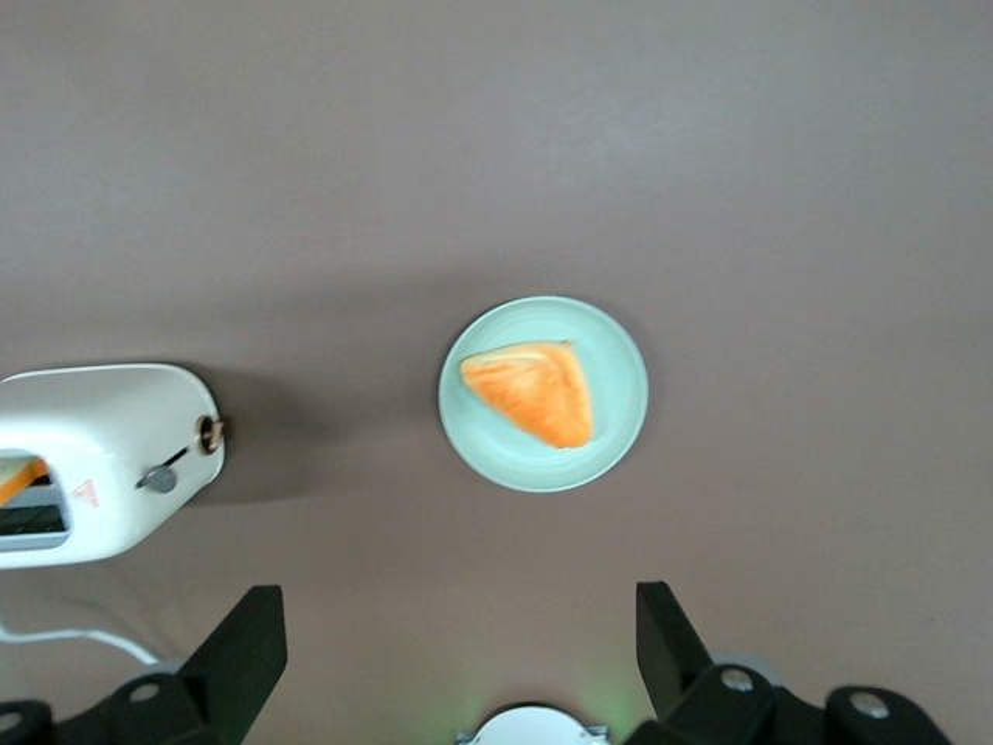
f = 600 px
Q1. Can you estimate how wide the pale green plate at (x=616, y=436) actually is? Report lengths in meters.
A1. Around 0.203 m

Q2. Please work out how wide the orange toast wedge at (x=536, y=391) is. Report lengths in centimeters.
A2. Around 8.9 cm

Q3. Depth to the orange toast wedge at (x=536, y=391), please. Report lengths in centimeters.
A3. Around 55.6 cm

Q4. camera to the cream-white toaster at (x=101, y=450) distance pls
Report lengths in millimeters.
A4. Around 458 mm

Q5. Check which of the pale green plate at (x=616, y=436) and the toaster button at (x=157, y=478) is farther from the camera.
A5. The pale green plate

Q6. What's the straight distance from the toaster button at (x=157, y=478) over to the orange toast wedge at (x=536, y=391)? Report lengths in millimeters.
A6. Around 326 mm

